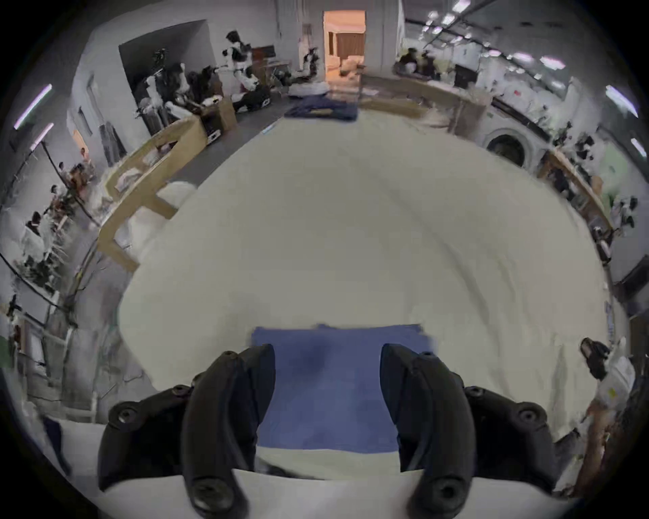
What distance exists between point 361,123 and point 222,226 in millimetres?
610

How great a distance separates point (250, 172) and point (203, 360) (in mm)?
422

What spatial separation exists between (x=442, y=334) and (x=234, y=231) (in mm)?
392

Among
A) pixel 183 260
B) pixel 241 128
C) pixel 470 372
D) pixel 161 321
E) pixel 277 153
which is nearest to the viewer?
pixel 470 372

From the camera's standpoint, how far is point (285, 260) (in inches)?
11.94

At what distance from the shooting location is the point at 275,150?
1.581 feet

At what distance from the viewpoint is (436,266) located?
29.3 centimetres

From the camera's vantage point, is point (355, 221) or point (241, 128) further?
point (241, 128)

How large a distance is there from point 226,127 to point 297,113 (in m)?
2.167

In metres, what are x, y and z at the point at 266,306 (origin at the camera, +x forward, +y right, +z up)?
(0.265, -0.085, -0.068)

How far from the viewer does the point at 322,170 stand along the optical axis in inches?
16.58

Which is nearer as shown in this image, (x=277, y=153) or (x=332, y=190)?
(x=332, y=190)

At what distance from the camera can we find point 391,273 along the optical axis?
28.9 centimetres

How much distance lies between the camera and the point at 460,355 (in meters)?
0.219

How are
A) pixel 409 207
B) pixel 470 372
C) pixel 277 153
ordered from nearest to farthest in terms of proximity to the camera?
pixel 470 372 < pixel 409 207 < pixel 277 153

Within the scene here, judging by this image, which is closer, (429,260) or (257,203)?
(429,260)

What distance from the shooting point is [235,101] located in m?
2.156

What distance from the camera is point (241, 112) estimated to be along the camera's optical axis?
235.2 cm

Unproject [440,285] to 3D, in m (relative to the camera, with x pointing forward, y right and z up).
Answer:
(0.277, 0.189, -0.041)

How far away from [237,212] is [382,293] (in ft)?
1.028

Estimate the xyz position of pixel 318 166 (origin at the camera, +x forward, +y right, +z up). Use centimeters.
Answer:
(43.2, -1.5, 22.8)

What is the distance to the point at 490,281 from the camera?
27.5 cm

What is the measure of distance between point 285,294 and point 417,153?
552 millimetres
